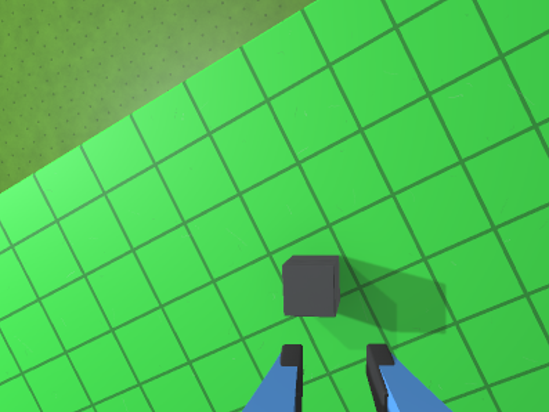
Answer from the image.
**Question:** So how far away from us is point (403, 309) in this picture, in m?
**Answer:** Estimated at 0.248 m.

**Question:** So how far away from us is the cube at (311, 285) in this picture, in m?
**Answer:** Estimated at 0.230 m.

**Question:** So how far away from us is point (322, 264) in this picture, in m?
**Answer:** Estimated at 0.229 m.

**Question:** So how far away from us is point (385, 213) in this picture, in m?
**Answer:** Estimated at 0.247 m.

